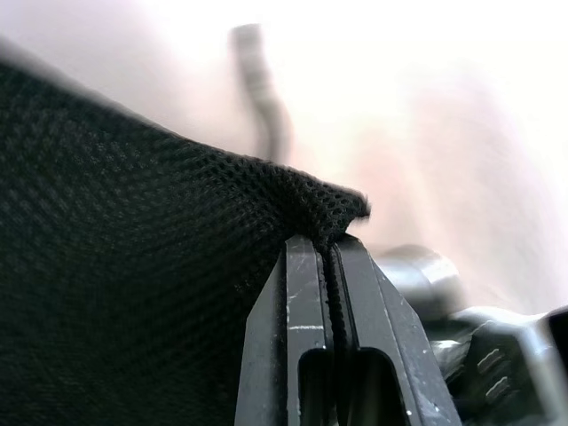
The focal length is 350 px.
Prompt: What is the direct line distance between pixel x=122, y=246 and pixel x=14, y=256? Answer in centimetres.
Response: I'd say 2.4 cm.

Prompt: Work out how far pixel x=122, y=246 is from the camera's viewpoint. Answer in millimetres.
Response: Looks like 91 mm.

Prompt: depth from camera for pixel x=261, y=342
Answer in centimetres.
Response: About 5.9 cm.

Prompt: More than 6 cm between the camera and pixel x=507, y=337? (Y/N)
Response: Y

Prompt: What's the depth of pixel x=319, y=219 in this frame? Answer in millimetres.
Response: 82 mm, roughly.

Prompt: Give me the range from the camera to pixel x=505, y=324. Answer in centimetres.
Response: I'd estimate 14.1 cm.

